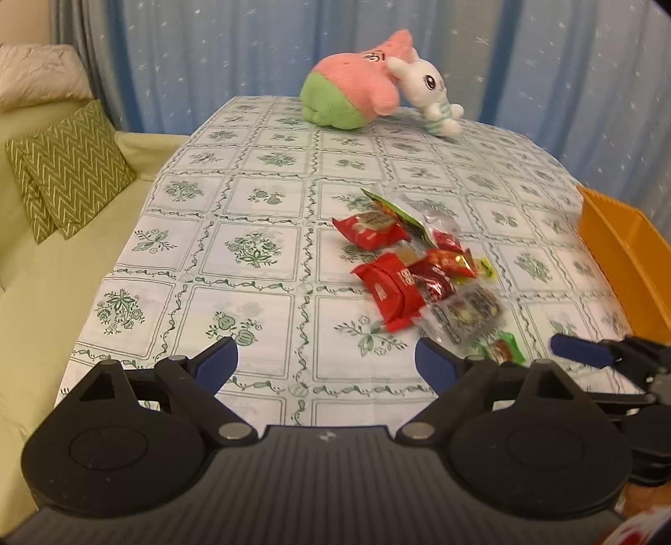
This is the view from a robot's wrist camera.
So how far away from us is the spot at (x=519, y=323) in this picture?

24.3 centimeters.

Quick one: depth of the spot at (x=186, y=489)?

4.1 centimeters.

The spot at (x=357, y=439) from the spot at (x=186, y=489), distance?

3.6 centimeters.

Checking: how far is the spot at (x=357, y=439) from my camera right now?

5.8 centimeters.

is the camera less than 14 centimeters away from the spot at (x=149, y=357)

No.

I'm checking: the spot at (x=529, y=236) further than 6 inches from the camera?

Yes.

